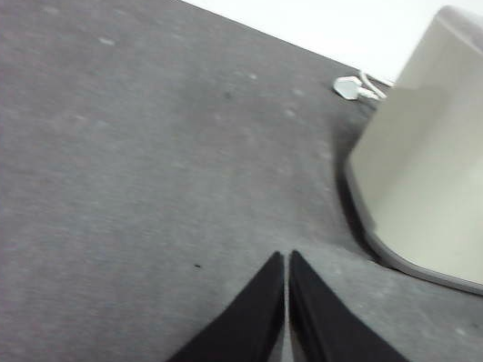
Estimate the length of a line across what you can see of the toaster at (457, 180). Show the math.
Physical size ≈ 21.3 cm
Endpoints: (457, 8), (457, 287)
Size in the image = 287 - 8 = 279 px
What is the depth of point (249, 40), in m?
0.66
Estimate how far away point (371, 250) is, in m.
0.35
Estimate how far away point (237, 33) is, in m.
0.66
